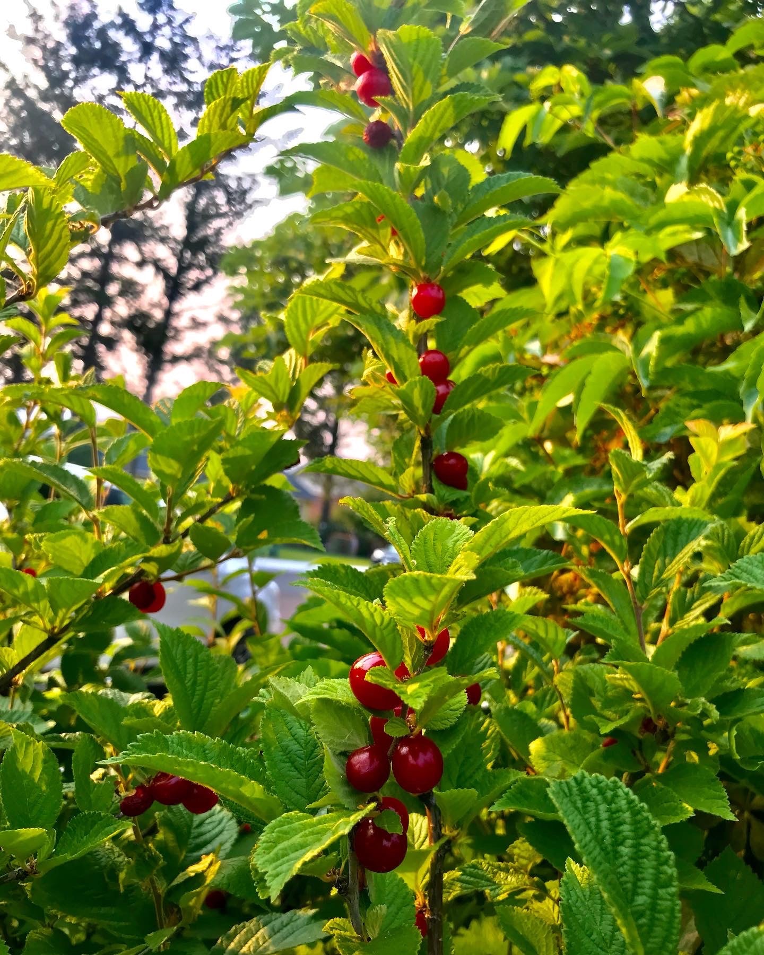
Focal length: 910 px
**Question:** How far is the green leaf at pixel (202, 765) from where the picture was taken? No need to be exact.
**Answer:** 0.18 m

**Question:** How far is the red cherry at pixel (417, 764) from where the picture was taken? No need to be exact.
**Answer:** 0.20 m

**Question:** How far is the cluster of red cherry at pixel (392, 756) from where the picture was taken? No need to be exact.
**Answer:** 0.20 m

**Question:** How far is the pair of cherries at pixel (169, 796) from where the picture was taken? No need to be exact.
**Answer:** 0.26 m

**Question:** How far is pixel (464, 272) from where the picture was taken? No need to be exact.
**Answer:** 0.32 m

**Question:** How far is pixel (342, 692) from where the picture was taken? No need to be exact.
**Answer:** 0.20 m

